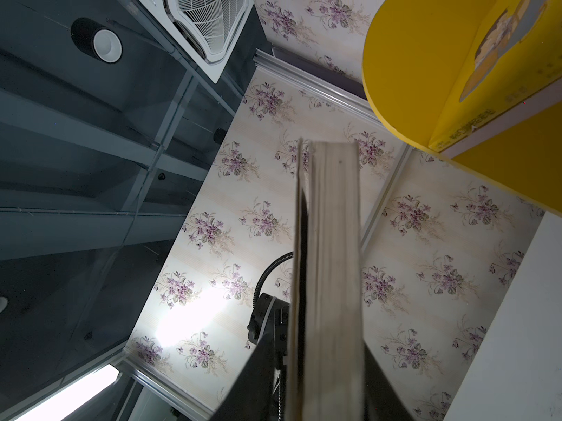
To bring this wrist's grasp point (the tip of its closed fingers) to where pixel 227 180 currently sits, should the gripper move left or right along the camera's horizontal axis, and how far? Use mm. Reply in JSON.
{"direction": "left", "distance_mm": 183}

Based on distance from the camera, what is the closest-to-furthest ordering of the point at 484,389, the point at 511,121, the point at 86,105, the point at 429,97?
the point at 511,121 < the point at 429,97 < the point at 484,389 < the point at 86,105

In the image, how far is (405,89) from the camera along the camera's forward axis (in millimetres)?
253

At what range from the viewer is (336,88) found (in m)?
0.710

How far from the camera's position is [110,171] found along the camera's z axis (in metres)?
2.668

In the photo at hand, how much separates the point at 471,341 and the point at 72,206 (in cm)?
306.1

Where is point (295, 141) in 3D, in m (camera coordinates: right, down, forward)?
(0.052, -0.212, 0.773)

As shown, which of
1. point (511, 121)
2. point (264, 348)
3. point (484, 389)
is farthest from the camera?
point (484, 389)

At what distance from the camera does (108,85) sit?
2494 mm

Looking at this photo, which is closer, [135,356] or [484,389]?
[484,389]

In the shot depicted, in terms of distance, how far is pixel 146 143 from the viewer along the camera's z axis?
8.549 feet

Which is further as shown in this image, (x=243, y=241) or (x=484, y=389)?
(x=243, y=241)

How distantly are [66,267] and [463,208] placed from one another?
3462 millimetres

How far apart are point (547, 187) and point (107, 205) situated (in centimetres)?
318.0

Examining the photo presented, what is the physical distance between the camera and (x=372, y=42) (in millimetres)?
264

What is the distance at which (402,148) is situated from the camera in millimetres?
669

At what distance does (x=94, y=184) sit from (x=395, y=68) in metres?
3.202

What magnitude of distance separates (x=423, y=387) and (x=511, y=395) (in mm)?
257

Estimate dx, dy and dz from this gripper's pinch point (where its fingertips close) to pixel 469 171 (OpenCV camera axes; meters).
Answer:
(0.200, -0.091, 0.145)

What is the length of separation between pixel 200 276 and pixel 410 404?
0.747 m

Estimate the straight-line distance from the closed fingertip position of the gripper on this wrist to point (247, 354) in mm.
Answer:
797

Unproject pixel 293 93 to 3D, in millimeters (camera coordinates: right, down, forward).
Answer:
(46, -360, 776)

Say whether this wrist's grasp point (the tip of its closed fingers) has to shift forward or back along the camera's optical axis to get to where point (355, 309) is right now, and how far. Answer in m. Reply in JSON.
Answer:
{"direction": "back", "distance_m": 0.031}

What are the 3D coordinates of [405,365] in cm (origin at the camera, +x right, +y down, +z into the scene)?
(37.5, 43.4, 67.2)

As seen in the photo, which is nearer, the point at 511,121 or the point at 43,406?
the point at 511,121

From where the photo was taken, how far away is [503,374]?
480mm

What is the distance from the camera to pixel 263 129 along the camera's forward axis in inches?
31.47
